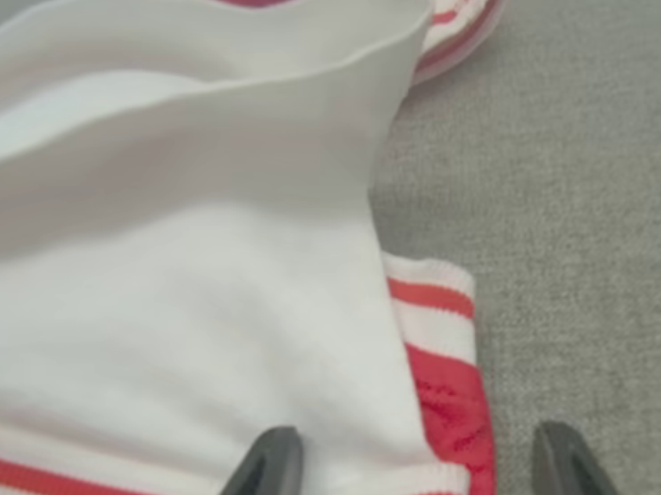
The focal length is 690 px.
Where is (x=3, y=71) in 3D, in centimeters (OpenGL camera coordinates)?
(-4.9, 2.6, -11.7)

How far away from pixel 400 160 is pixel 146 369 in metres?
0.080

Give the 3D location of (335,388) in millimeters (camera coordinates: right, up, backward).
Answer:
(0, -20, -98)

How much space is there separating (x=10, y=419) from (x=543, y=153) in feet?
0.368

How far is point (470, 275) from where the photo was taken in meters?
0.124

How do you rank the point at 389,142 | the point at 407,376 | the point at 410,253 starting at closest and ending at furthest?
the point at 407,376 → the point at 410,253 → the point at 389,142

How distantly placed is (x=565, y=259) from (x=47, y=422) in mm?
89

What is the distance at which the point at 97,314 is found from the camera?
0.366ft

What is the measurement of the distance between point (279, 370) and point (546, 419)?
41mm

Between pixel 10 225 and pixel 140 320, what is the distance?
1.04 inches

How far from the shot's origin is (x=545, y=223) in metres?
0.129

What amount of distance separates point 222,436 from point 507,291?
0.054 metres

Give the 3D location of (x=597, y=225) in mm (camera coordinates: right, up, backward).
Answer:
(49, 4, -125)

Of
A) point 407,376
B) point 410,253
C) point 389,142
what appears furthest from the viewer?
point 389,142

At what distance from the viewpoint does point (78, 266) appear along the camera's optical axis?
11.6cm

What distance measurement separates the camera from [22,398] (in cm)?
10.7

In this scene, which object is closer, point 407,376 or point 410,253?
point 407,376

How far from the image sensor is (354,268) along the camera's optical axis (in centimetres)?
11.3

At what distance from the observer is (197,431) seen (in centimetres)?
10.3

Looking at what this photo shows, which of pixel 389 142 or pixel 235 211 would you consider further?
pixel 389 142

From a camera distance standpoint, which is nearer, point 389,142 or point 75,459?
point 75,459

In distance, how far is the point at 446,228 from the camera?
0.137 m

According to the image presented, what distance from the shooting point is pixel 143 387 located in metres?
0.106
